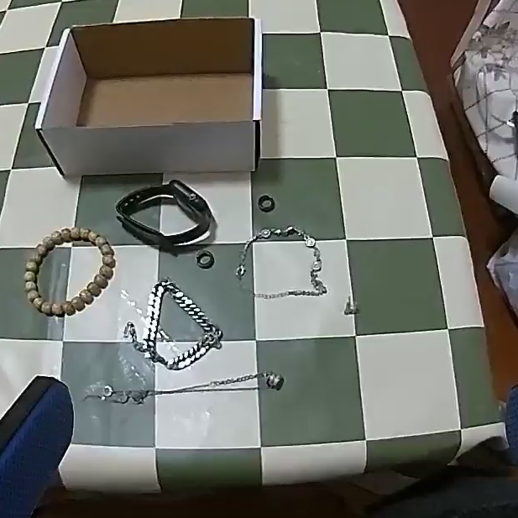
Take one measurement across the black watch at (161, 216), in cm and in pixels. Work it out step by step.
Real span ≈ 6.8 cm
Edge pixels: (124, 227), (207, 205)
Span in pixels = √((207 - 124)² + (227 - 205)²) = 86 px
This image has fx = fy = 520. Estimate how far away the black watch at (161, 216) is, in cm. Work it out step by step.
Depth = focal length × real span / span in pixels = 520 × 6.8 / 86 = 41.1 cm
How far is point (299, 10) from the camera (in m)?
0.528
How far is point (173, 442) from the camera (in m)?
0.339
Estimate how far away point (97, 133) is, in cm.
37.4
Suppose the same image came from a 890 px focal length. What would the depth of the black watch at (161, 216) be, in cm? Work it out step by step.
Depth = focal length × real span / span in pixels = 890 × 6.8 / 86 = 70.4 cm
